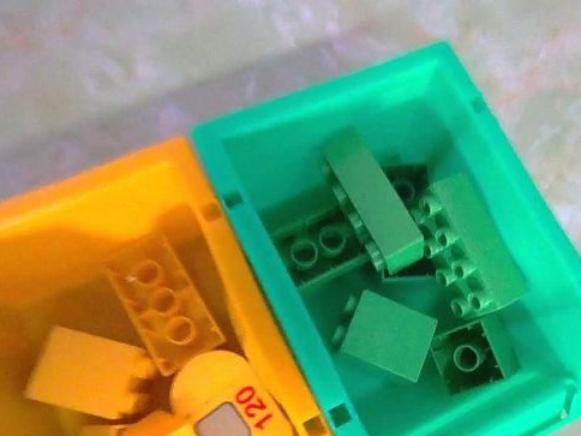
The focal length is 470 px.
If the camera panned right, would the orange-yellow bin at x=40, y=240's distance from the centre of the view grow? Yes
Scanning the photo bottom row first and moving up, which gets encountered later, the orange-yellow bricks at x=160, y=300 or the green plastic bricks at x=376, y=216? The green plastic bricks
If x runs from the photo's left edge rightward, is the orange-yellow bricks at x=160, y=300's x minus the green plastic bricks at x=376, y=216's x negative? Yes
